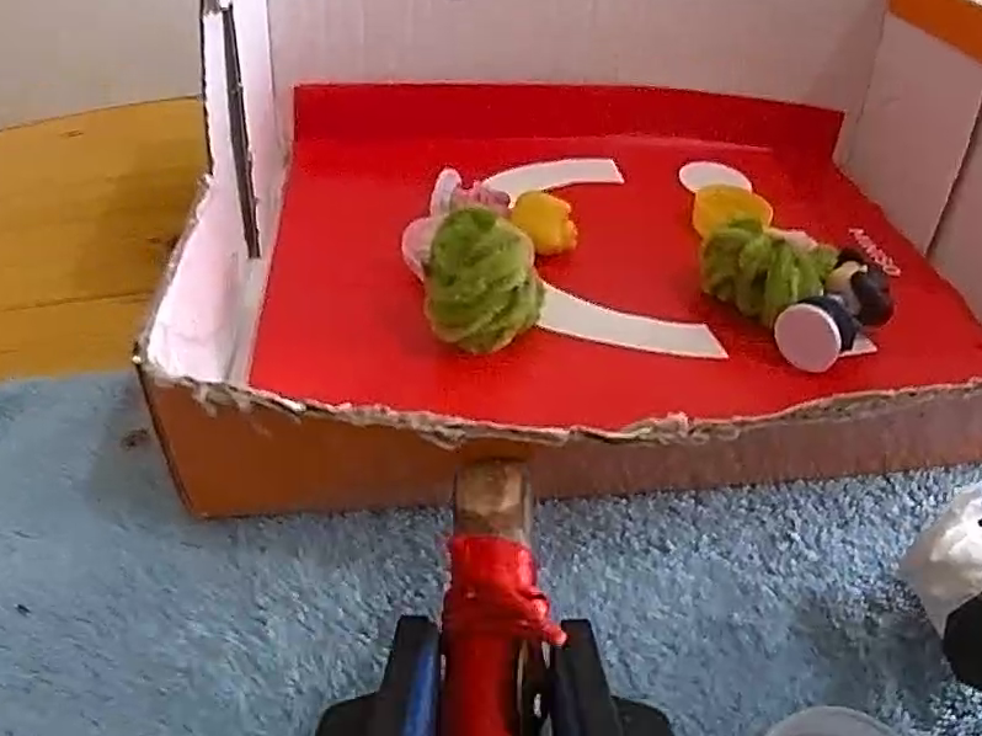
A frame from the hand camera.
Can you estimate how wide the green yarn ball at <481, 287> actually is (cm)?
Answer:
3.1 centimeters
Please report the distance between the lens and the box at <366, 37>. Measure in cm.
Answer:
27.2 centimeters
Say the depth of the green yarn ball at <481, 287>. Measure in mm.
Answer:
189 millimeters
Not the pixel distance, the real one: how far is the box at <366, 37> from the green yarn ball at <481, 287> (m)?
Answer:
0.160 meters
